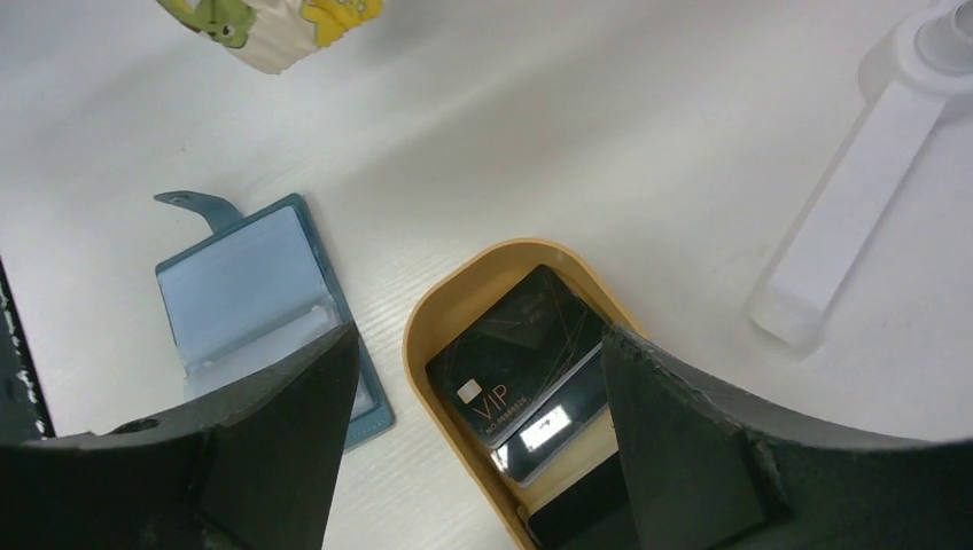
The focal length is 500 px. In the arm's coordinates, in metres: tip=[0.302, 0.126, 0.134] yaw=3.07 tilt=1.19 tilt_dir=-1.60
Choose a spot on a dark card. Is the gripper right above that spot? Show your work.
Dark card: pixel (505, 366)
Going straight down, the gripper lands at: (501, 372)
Gap right in the picture ~ 0.002 m
Gap up in the picture ~ 0.003 m
Picture right, in the arm's axes = (cos(yaw), sin(yaw)) = (cos(3.07), sin(3.07)) = (-0.997, 0.072)
Picture up, in the arm's axes = (-sin(yaw), cos(yaw)) = (-0.072, -0.997)
Move = gap right * picture right + gap up * picture up = 0.002 * (-0.997, 0.072) + 0.003 * (-0.072, -0.997) = (-0.002, -0.003) m
New position = tip + move = (0.302, 0.126) + (-0.002, -0.003) = (0.300, 0.123) m
Length of the move = sqrt((-0.002)**2 + (-0.003)**2) = 0.004 m
Lined up (within 0.02 m)? 0.004 < 0.02, so yes
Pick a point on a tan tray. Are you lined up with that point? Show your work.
Tan tray: pixel (460, 298)
Going straight down, the gripper lands at: (501, 372)
Gap right in the picture ~ -0.021 m
Gap up in the picture ~ 0.037 m
Picture right, in the arm's axes = (cos(yaw), sin(yaw)) = (cos(3.07), sin(3.07)) = (-0.997, 0.072)
Picture up, in the arm's axes = (-sin(yaw), cos(yaw)) = (-0.072, -0.997)
Move = gap right * picture right + gap up * picture up = -0.021 * (-0.997, 0.072) + 0.037 * (-0.072, -0.997) = (0.018, -0.038) m
New position = tip + move = (0.302, 0.126) + (0.018, -0.038) = (0.320, 0.088) m
Length of the move = sqrt(0.018**2 + (-0.038)**2) = 0.042 m
Lined up (within 0.02 m)? 0.042 >= 0.02, so no
